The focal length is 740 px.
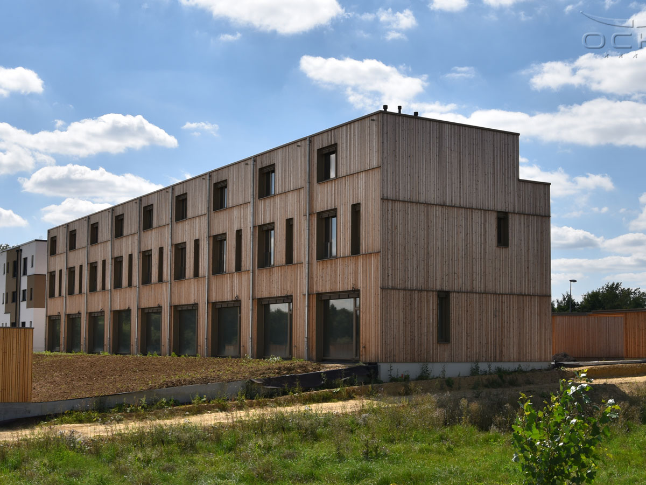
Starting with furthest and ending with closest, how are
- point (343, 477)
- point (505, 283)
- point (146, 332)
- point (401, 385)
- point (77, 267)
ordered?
point (77, 267), point (146, 332), point (505, 283), point (401, 385), point (343, 477)

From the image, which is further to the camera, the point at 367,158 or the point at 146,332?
the point at 146,332

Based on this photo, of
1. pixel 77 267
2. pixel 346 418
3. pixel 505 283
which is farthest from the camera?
pixel 77 267

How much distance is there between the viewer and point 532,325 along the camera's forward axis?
91.6 feet

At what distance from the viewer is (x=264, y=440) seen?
47.2ft

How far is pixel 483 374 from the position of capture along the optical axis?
2585 cm

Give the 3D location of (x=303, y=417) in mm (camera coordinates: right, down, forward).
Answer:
(-430, 3809, 16166)

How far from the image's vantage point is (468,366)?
2604 centimetres

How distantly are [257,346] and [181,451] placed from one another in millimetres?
16534

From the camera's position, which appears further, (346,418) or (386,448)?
(346,418)

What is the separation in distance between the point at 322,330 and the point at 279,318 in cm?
299

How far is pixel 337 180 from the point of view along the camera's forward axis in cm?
2700

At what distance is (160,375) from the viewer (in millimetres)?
24643

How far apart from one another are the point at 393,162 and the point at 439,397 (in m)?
9.07

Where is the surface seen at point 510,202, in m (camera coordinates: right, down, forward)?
(7.04, -1.51, 28.09)

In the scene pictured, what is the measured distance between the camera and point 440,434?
15.1m

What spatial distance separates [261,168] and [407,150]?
7939 millimetres

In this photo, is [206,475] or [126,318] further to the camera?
[126,318]

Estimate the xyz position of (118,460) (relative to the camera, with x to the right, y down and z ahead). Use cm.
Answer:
(-359, 382, 1291)

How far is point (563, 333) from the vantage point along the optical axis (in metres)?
36.8

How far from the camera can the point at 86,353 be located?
4607 cm

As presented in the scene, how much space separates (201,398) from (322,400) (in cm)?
351

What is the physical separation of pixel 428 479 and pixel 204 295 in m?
24.1
